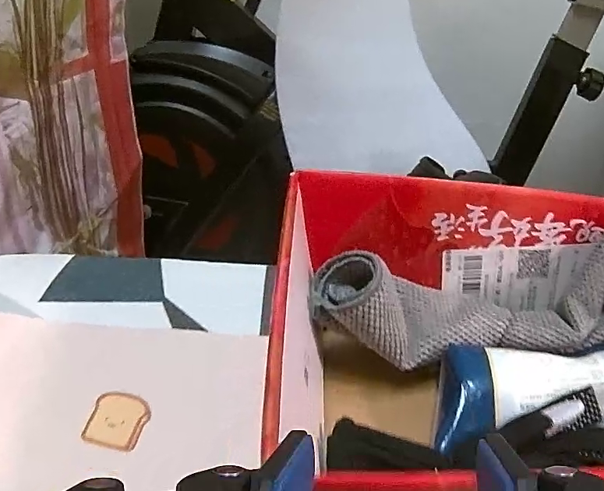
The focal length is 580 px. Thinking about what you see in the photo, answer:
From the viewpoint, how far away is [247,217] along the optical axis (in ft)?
3.22

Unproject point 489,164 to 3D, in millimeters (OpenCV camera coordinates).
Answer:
(314, -142, 947)

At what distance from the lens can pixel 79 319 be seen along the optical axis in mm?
438

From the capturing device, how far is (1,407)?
1.170ft

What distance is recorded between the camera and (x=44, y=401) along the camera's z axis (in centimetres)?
36.5

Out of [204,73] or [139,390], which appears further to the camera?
[204,73]

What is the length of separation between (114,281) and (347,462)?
28.4 centimetres

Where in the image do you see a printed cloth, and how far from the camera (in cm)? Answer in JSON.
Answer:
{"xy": [93, 390], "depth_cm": 37.5}

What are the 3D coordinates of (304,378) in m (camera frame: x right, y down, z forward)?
(0.000, 0.065, 0.283)

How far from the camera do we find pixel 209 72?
0.87 m

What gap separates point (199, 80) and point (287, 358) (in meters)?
0.72

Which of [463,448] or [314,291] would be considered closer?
[463,448]

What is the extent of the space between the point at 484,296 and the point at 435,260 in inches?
1.93

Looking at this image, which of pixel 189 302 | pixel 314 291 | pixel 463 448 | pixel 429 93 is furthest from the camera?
pixel 429 93

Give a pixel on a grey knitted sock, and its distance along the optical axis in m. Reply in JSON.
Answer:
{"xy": [483, 312], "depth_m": 0.371}

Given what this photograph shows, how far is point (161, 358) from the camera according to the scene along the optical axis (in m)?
0.41

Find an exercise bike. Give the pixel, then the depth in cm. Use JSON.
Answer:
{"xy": [561, 40], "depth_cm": 79.7}

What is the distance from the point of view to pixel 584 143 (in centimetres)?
116.0

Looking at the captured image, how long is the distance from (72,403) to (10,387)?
2.16 inches

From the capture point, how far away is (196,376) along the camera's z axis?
0.39 meters

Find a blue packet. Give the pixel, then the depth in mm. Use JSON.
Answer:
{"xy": [483, 390], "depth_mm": 323}
